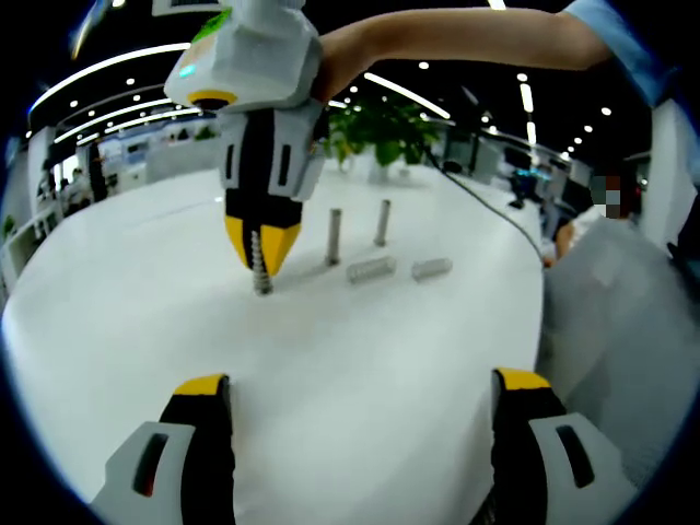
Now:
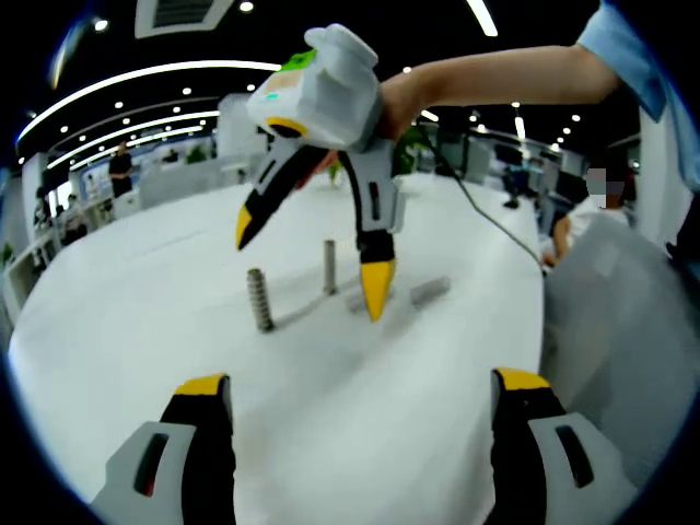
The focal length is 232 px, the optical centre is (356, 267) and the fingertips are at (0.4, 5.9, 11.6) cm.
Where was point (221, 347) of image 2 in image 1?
[218, 316]
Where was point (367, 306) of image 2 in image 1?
[367, 279]
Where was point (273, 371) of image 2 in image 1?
[270, 339]
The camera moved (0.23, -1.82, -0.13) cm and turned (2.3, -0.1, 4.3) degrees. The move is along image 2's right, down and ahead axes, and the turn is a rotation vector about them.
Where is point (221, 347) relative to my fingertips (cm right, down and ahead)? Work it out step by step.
Match in image 1: (218, 316)
Lens distortion: too large to triangulate
Depth by eye ≈ 16.6 cm
Right of the camera ≈ -11.5 cm
Down from the camera ≈ 6.8 cm
Offset = (right, down, depth) - fingertips = (-11.5, 6.8, 16.6) - (0.4, 5.9, 11.6) = (-11.9, 0.9, 5.0) cm
Between the fingers? no
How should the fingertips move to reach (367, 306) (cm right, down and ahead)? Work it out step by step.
Match in image 1: (367, 279)
Lens distortion: small
With the camera's turn undone = (367, 279) rotated by (-2.3, 0.1, -4.3) degrees = (369, 287)
Shift in y = 287 - 306 = -19 px
Pixels from centre = 287 - 267 = 20 px
Depth = (focal length × move down - pixels from centre × move ahead) / shift = (232 × (-1.82) - 20 × (-0.13)) / (-19) = (-422.24 - (-2.6)) / (-19) = -419.64 / (-19) = 22.1 cm
Right of the camera = (x - centre x) × depth / focal length = (367 - 356) × 22.1 / 232 = 1.0 cm
Down from the camera = (y - centre y) × depth / focal length = (306 - 267) × 22.1 / 232 = 3.7 cm
Offset = (right, down, depth) - fingertips = (1.0, 3.7, 22.1) - (0.4, 5.9, 11.6) = (0.6, -2.2, 10.5) cm
Between the fingers? no
